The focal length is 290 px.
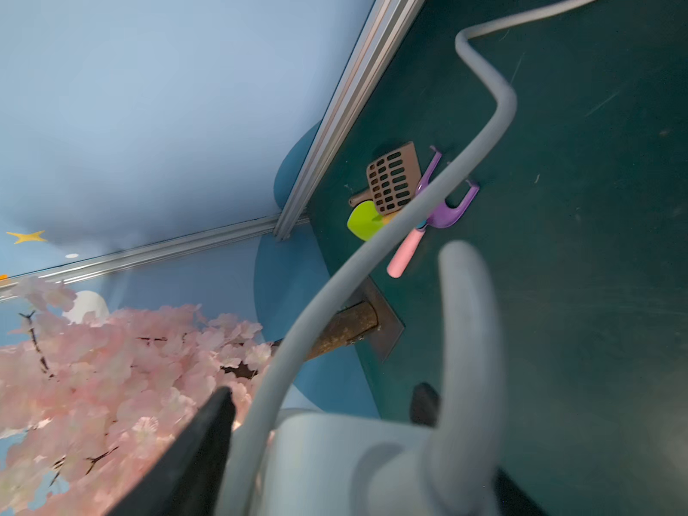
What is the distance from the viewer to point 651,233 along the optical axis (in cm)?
23.7

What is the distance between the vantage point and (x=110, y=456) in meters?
0.311

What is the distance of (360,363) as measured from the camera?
2.354ft

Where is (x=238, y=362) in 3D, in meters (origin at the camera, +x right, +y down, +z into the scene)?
(-0.162, 0.146, 0.434)

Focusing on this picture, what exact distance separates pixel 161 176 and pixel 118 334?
239 millimetres

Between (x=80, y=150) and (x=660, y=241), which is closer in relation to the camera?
(x=660, y=241)

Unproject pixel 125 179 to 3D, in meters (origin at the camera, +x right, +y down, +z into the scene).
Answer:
(-0.340, -0.114, 0.413)

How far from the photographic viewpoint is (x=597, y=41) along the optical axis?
227mm

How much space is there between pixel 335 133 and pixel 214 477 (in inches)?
16.92

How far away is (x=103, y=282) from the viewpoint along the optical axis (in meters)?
0.605

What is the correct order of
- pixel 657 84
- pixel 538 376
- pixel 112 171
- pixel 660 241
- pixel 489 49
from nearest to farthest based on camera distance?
pixel 657 84 < pixel 660 241 < pixel 489 49 < pixel 538 376 < pixel 112 171

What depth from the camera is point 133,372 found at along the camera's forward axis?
38.6cm

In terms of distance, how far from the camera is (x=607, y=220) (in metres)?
0.256

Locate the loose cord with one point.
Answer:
(500,107)

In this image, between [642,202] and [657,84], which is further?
[642,202]

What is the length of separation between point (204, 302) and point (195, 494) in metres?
0.693

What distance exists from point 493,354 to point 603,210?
0.829 feet

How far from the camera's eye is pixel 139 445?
31.9 cm
